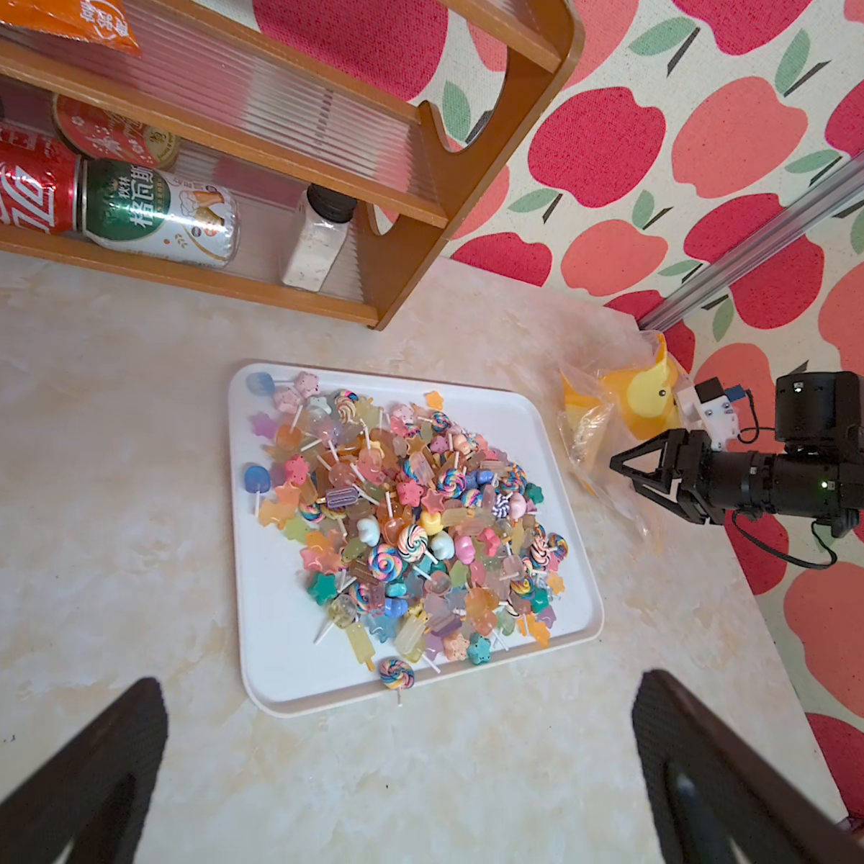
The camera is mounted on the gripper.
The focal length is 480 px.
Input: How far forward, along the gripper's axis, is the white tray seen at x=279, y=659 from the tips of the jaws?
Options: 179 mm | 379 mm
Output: 179 mm
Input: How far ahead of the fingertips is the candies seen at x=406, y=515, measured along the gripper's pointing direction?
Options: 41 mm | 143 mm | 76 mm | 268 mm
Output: 268 mm
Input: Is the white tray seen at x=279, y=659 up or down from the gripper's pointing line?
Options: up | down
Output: down
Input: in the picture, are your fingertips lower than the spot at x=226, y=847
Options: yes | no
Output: no
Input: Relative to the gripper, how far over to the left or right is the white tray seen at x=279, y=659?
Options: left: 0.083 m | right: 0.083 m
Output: left: 0.083 m
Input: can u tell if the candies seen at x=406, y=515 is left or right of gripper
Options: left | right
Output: right
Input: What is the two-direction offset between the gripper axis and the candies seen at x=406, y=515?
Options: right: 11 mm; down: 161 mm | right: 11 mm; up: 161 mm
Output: right: 11 mm; down: 161 mm
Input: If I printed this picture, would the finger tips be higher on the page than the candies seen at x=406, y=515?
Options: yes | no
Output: no
